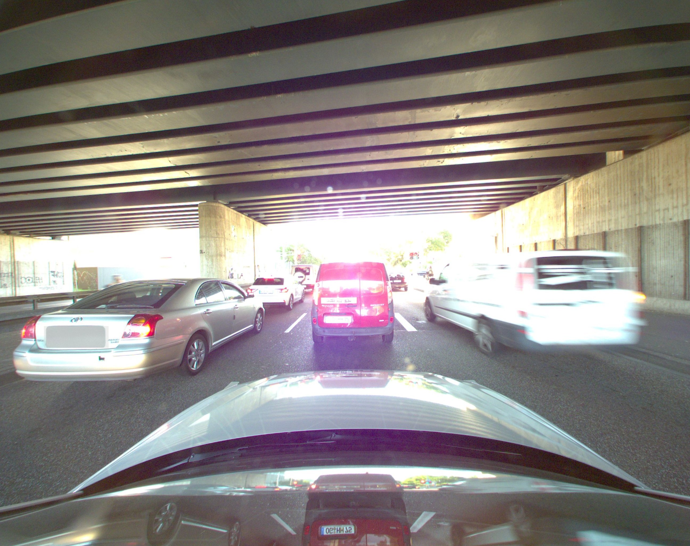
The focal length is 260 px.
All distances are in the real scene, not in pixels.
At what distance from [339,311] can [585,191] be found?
1032 cm

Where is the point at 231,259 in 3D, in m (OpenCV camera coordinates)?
(-6.22, -0.65, 13.61)

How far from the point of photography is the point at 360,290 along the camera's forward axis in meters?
5.18

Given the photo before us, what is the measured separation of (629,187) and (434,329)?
7507 millimetres

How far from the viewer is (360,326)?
5.14 meters

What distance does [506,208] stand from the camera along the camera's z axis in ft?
46.3

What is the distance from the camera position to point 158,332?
323cm

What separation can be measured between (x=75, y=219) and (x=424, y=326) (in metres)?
22.9

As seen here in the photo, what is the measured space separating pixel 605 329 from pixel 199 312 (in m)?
5.93

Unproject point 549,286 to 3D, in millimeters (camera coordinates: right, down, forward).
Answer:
(2778, 213, 3590)

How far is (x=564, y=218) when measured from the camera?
33.8 ft

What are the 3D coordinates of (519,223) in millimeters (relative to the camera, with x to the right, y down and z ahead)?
(8581, -2373, 13042)

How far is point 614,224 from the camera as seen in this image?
8.35 m

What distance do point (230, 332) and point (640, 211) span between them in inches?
453

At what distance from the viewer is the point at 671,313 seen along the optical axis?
262 inches

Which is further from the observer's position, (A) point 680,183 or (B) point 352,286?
(A) point 680,183

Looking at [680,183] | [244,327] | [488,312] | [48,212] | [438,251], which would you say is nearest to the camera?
[488,312]

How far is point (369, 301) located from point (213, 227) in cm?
1038

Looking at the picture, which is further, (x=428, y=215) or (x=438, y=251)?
(x=438, y=251)

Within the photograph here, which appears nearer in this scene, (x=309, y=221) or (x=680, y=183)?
(x=680, y=183)

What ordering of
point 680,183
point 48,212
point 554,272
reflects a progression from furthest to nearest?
point 48,212, point 680,183, point 554,272

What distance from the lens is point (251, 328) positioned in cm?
611

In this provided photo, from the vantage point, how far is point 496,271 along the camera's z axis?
14.8 ft
